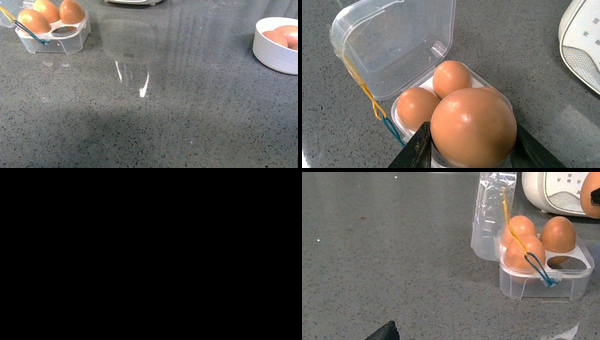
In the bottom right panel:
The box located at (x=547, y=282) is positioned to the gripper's right.
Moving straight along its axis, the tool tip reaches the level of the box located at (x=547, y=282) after 0.174 m.
